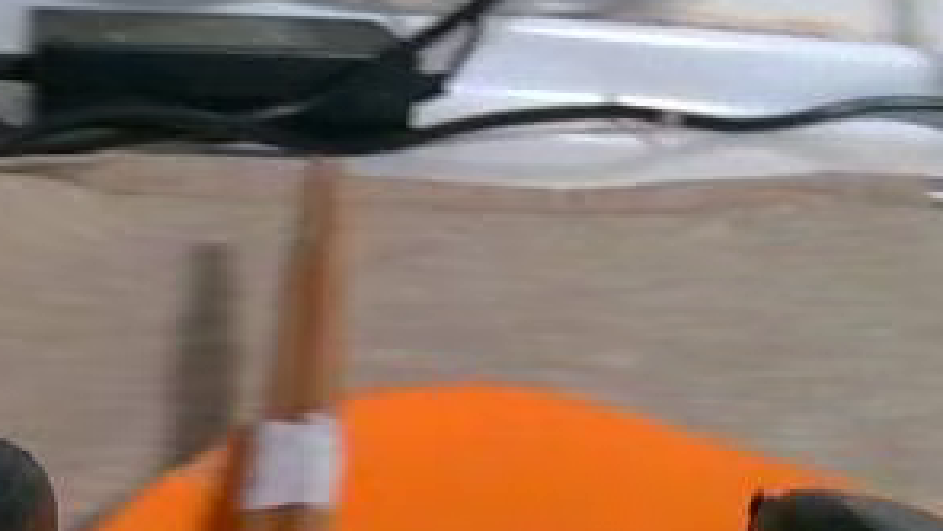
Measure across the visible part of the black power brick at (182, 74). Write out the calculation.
Physical size ~ 14.2 cm
Opposite edges: (30, 68), (432, 86)
Size in pixels = sqrt((432 - 30)**2 + (86 - 68)**2) = 402 px
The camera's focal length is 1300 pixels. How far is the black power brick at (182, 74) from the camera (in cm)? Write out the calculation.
Depth = focal length * physical size / size in pixels = 1300 * 14.2 / 402 = 45.9 cm
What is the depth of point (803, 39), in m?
0.527
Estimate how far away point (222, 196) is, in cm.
38.2
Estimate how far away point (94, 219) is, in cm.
34.8
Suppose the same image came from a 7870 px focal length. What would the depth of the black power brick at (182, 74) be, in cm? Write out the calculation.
Depth = focal length * physical size / size in pixels = 7870 * 14.2 / 402 = 278.0 cm
